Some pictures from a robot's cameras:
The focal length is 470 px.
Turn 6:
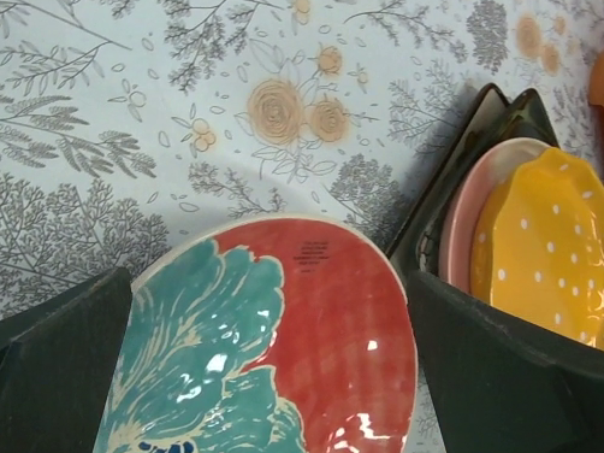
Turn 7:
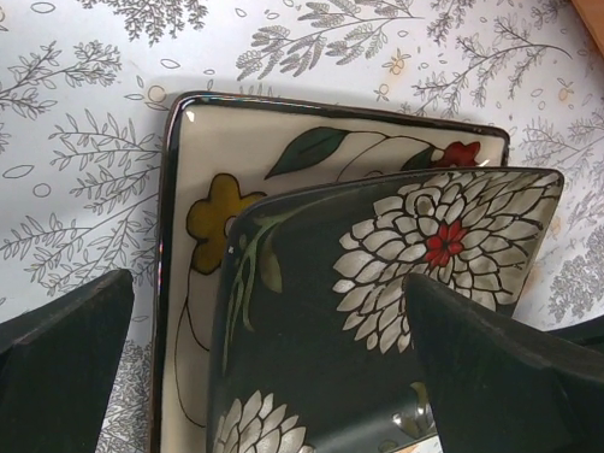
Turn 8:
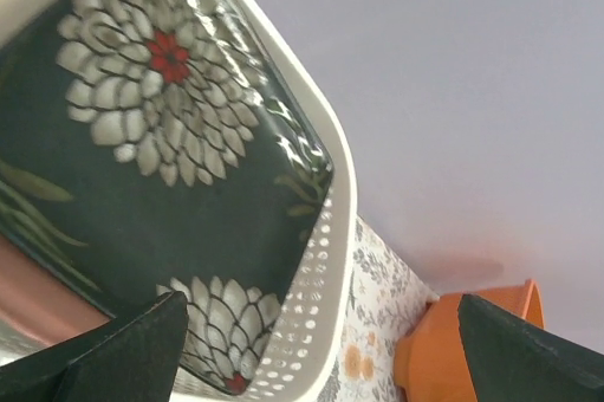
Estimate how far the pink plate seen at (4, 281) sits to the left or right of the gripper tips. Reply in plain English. Just about 130 millimeters to the left.
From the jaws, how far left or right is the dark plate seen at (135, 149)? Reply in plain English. It's 94 millimeters to the left.
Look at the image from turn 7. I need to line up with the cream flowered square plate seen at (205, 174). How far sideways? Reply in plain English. Probably 28 millimeters to the left.
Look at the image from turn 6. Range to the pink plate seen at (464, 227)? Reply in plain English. The pink plate seen at (464, 227) sits about 323 millimeters away.
